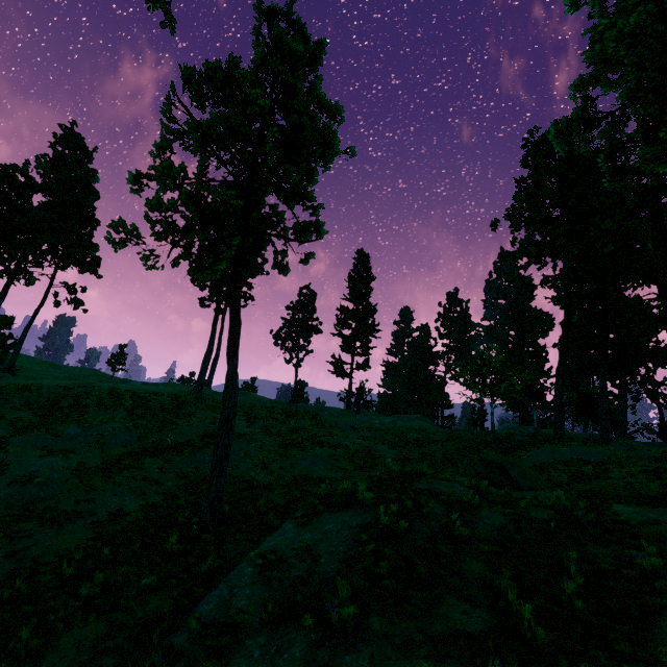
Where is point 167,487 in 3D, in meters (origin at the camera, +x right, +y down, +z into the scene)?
(-8.19, 7.57, 16.42)

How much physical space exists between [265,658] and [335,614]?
1.28m

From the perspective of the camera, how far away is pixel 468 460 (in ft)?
76.4

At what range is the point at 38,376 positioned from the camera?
35.5 metres

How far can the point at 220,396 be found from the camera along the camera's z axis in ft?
128

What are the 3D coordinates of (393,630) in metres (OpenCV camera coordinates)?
(0.89, 4.40, 4.95)

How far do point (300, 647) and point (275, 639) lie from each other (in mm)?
704

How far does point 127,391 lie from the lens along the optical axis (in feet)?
107

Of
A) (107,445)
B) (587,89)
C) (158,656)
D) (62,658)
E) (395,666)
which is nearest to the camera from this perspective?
(395,666)

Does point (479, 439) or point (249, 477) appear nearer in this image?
point (249, 477)

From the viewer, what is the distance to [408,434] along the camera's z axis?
103ft

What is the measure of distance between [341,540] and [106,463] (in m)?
15.9

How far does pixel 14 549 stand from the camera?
9.75 m

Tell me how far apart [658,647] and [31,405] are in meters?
34.6

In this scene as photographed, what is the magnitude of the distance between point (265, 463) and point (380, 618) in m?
15.6

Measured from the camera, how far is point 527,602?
18.3 ft

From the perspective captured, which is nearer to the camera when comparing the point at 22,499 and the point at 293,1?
the point at 22,499

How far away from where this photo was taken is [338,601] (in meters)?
5.16

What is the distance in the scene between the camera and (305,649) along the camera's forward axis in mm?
4844

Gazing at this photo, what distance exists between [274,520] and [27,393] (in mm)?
27163

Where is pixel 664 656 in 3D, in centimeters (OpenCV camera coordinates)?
(450, 439, 454)

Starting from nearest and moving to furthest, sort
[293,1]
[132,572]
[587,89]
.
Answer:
[132,572] → [587,89] → [293,1]

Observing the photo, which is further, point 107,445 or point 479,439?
point 479,439
